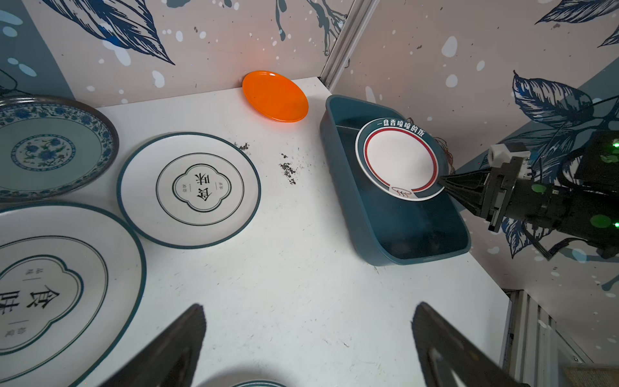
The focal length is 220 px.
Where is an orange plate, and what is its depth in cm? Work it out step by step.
Location: (274, 94)
Endpoints: (244, 79), (306, 114)
Size in pixels = sqrt((306 - 244)^2 + (114 - 79)^2) = 71 px
Actual size: about 15.1 cm
Distance = focal length * actual size / size in pixels = 220 * 15.1 / 71 = 46.8 cm
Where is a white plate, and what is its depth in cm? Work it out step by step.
Location: (188, 191)
Endpoints: (188, 132), (188, 248)
Size in pixels = 248 - 132 = 116 px
Actual size: about 17.2 cm
Distance = focal length * actual size / size in pixels = 220 * 17.2 / 116 = 32.6 cm
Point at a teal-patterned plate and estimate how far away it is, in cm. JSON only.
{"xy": [59, 139], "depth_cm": 28.2}
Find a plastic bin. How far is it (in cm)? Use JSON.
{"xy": [400, 231], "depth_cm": 44.9}
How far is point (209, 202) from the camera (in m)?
0.324
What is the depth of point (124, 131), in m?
0.326
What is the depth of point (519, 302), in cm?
50.2
